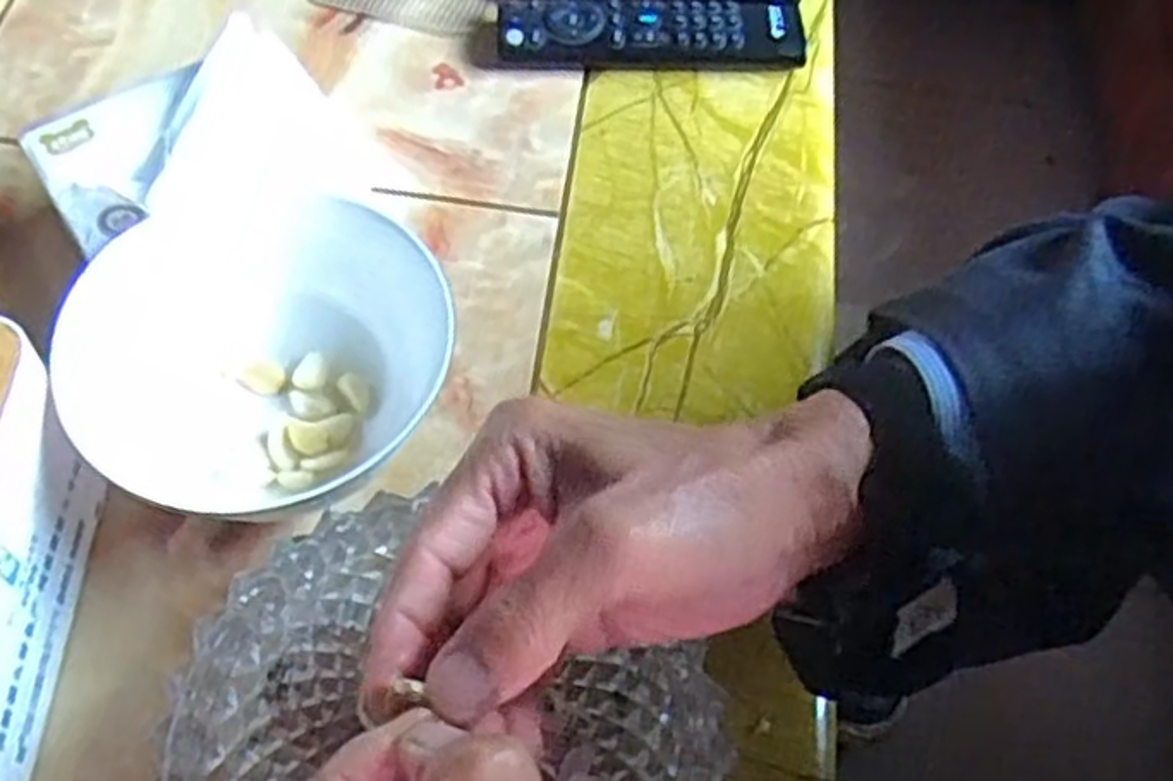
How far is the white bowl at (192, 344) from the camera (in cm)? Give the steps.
Edge pixels: (47, 354), (454, 354)
True size: about 16.3 cm
Size in pixels = 454 - 47 = 407 px
Focal length: about 1020 px
Distance from the camera = focal length * true size / size in pixels = 1020 * 16.3 / 407 = 40.9 cm
